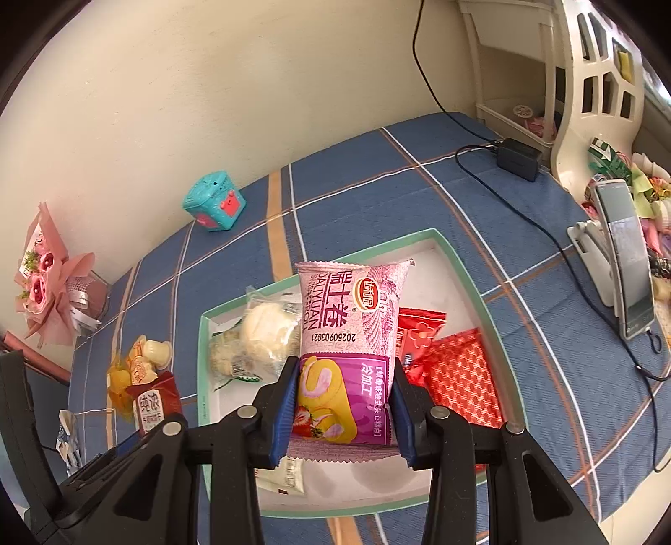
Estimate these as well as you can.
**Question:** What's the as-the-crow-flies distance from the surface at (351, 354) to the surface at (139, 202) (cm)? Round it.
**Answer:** 62

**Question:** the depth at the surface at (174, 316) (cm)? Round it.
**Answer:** 35

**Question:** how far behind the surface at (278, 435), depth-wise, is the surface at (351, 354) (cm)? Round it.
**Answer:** 3

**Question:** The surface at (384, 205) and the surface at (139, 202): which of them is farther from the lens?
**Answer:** surface at (139, 202)

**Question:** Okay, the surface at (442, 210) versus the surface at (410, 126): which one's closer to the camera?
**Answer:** surface at (442, 210)

